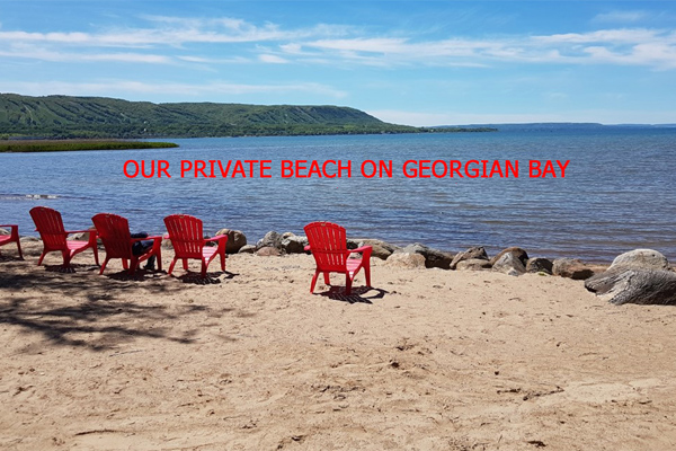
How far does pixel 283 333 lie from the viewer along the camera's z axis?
20.1ft

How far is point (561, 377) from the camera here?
5.02 m

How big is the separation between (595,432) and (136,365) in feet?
11.4

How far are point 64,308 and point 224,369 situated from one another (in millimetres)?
2710

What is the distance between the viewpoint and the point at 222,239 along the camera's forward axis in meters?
8.96

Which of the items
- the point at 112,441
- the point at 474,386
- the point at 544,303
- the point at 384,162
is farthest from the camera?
the point at 384,162

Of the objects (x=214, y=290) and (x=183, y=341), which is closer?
(x=183, y=341)

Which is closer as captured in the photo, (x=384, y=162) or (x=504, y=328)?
(x=504, y=328)

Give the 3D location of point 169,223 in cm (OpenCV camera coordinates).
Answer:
(-228, -2, 857)

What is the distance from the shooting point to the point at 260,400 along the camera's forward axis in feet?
14.7

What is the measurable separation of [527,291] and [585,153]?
182ft

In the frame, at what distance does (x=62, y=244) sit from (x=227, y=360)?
4983 mm

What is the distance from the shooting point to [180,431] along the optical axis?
158 inches

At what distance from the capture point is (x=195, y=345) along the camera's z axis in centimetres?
571

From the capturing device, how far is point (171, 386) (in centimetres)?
475

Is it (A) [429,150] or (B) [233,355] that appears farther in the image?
(A) [429,150]

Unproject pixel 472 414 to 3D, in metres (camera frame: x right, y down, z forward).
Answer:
(0.91, 1.28, 4.28)

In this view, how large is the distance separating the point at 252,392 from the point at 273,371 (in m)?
0.45

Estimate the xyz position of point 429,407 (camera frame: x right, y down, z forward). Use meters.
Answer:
(0.64, 1.26, 4.38)

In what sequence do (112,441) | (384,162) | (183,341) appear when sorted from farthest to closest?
(384,162), (183,341), (112,441)

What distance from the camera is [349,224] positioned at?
17297mm

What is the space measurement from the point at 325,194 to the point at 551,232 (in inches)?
464

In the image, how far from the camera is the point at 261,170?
42.9m
